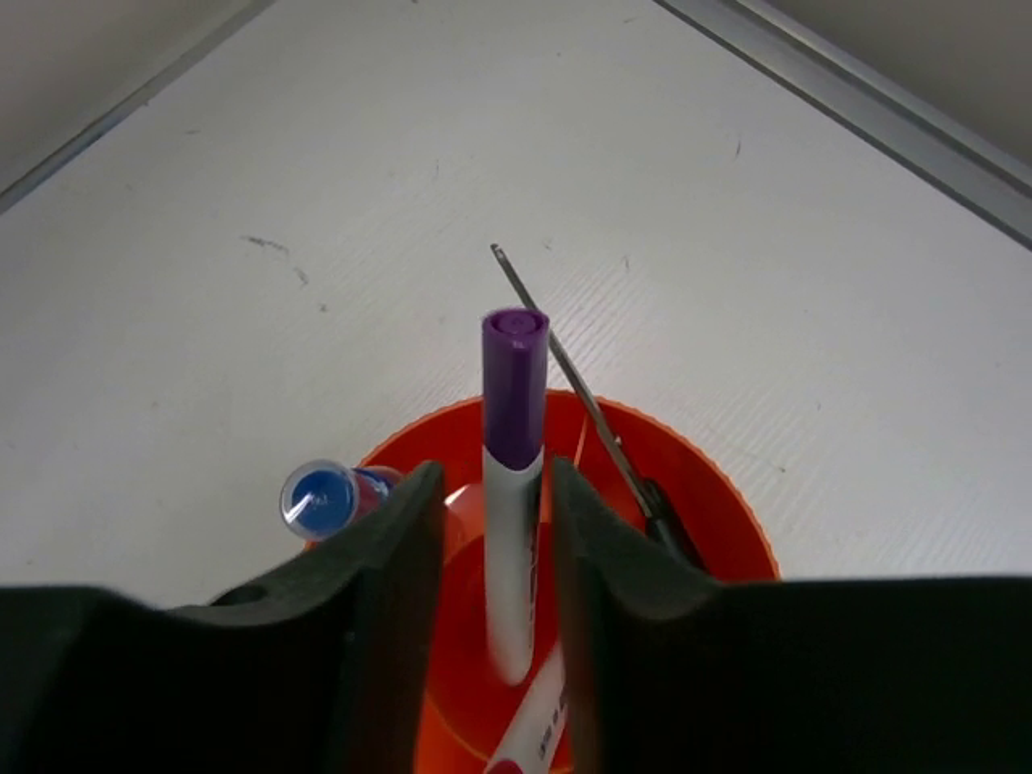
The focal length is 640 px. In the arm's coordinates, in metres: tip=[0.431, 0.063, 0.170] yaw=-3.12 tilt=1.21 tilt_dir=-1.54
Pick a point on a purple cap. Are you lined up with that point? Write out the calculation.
Purple cap: pixel (513, 334)
Spot straight below the gripper: (496, 474)
Error right in the picture ≈ 0.006 m
Error up in the picture ≈ 0.014 m
Picture right, in the arm's axes = (cos(yaw), sin(yaw)) = (cos(-3.12), sin(-3.12)) = (-1.000, -0.022)
Picture up, in the arm's axes = (-sin(yaw), cos(yaw)) = (0.022, -1.000)
Move = error right × picture right + error up × picture up = 0.006 × (-1.000, -0.022) + 0.014 × (0.022, -1.000) = (-0.006, -0.014) m
New position = tip + move = (0.431, 0.063) + (-0.006, -0.014) = (0.425, 0.049) m
Distance to move = √((-0.006)² + (-0.014)²) = 0.015 m
Lined up (within 0.02 m)? 0.015 < 0.02, so yes
